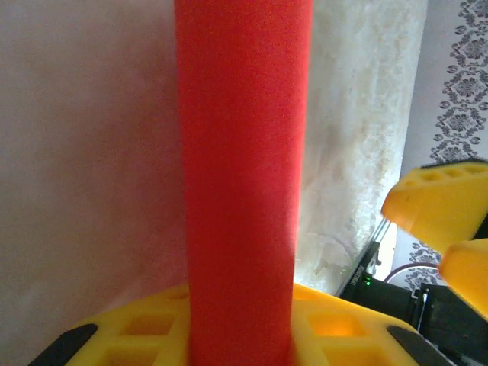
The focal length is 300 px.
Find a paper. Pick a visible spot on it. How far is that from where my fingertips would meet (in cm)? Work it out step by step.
Where the fingertips would meet: at (241, 295), depth: about 9.4 cm
Paper: at (240, 191), depth: about 4.3 cm
Ahead = object depth - fingertip depth = 4.3 - 9.4 = -5.1 cm
Right of the fingertips: about -0.1 cm
Down from the fingertips: about -3.3 cm
Total distance = sqrt(ahead^2 + right^2 + down^2) = sqrt((-5.1)^2 + (-0.1)^2 + (-3.3)^2) = 6.1 cm
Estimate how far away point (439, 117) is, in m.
0.536
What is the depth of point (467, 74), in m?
0.493
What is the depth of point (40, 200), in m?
0.074
